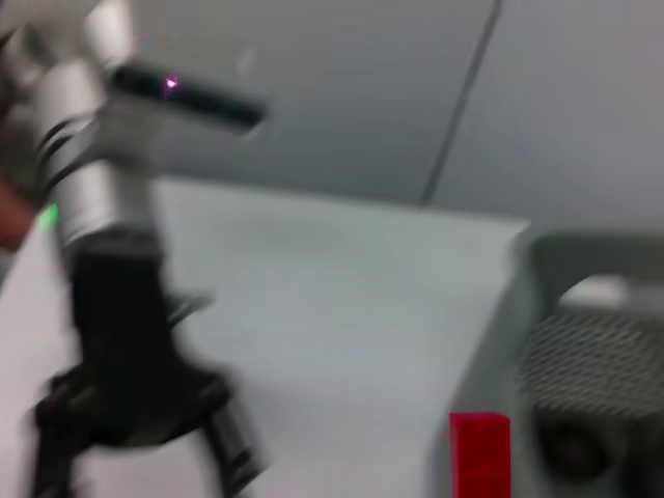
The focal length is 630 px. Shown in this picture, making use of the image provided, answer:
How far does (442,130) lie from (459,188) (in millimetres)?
83

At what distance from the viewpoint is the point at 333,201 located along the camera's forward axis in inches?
27.38

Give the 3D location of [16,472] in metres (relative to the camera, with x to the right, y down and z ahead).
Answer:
(-0.206, 0.141, 0.405)

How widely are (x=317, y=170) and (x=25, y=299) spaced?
0.371 m

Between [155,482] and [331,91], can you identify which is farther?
[331,91]

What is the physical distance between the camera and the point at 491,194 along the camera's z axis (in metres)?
0.777

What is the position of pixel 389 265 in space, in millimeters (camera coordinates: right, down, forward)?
(52, 13, 632)

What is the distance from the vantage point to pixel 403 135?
0.735 m

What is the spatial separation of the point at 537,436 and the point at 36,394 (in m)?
0.369

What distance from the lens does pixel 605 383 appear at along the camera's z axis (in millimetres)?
473

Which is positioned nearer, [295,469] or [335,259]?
[295,469]

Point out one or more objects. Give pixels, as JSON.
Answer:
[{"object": "block", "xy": [479, 451]}]

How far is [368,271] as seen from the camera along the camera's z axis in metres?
0.618

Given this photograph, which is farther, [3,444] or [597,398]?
[597,398]

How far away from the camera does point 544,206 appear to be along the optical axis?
2.556ft

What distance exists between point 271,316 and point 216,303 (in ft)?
0.161

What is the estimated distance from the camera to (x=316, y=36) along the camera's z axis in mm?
666

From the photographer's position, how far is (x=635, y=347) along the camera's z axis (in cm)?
45.1
